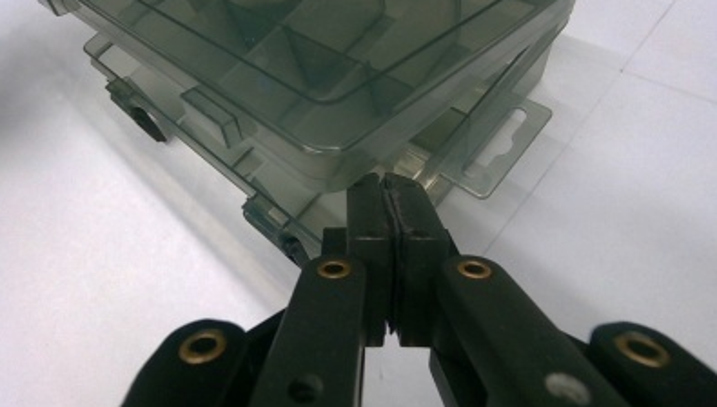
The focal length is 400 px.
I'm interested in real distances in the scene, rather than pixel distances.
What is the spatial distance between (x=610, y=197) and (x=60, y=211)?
0.864 feet

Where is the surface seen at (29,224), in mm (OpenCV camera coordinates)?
(-179, 11, 210)

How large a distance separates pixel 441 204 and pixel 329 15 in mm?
107

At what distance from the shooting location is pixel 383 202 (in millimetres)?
95

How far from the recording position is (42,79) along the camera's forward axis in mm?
268

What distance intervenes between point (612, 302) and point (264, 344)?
124mm

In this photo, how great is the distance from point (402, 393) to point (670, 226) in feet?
0.37

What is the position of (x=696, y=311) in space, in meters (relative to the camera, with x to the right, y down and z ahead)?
(0.109, 0.035, 0.130)

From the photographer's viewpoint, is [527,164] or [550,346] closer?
[550,346]

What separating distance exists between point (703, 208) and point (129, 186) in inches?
9.95

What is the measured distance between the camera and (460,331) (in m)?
0.06

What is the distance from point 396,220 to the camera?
88 mm

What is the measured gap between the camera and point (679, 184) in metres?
0.15

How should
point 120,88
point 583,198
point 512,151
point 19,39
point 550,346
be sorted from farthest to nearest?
point 19,39 > point 120,88 > point 583,198 > point 512,151 > point 550,346

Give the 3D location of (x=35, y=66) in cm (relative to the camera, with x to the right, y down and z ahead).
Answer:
(-23.4, -9.9, 27.7)

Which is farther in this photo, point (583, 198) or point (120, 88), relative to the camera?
point (120, 88)

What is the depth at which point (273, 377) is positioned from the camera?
1.99 inches

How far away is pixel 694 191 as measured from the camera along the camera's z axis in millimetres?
146

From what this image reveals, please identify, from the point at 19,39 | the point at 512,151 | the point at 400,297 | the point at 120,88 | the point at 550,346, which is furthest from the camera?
the point at 19,39

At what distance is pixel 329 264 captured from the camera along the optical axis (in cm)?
7.5

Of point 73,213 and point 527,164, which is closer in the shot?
point 527,164

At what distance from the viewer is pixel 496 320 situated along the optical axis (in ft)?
0.20

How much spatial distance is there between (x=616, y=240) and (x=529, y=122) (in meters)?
0.06
